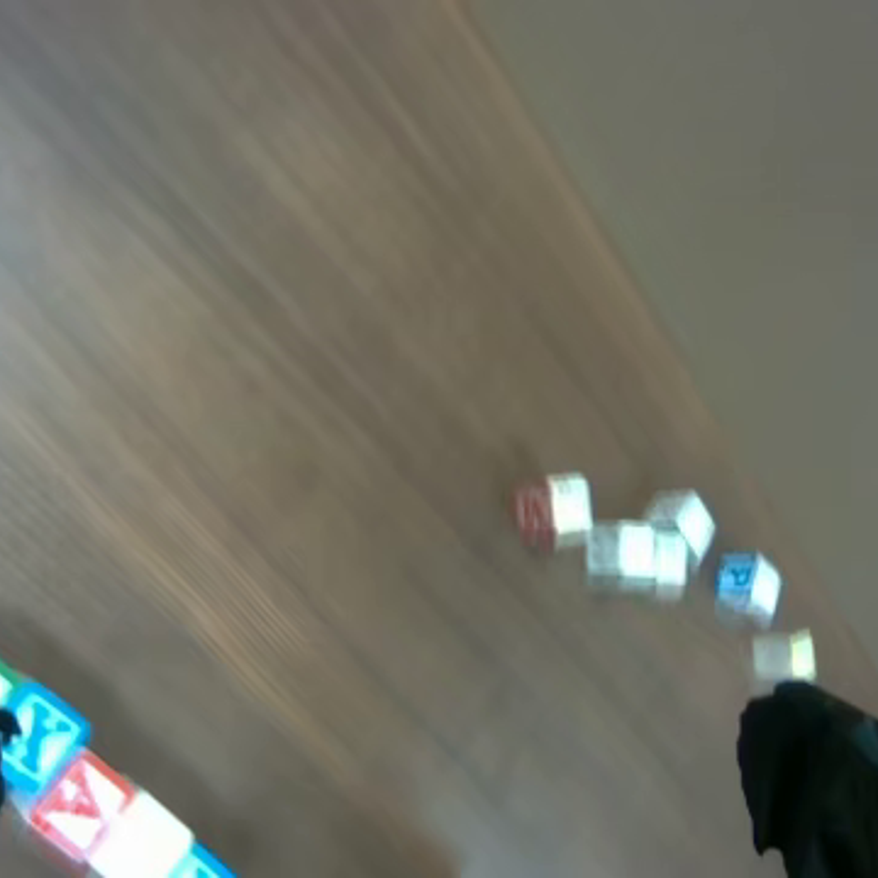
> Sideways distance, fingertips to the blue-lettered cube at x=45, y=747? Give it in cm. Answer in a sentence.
The side-to-side move that centers the gripper on the blue-lettered cube at x=45, y=747 is 12.0 cm left.
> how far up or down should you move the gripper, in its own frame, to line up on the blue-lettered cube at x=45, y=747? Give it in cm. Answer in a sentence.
From the hand camera's perspective, the blue-lettered cube at x=45, y=747 is offset from the gripper centerline by 14.9 cm down.
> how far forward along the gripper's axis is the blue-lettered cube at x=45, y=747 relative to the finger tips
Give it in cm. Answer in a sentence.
The forward distance from the fingertips along the tool axis to the blue-lettered cube at x=45, y=747 is 13.3 cm.
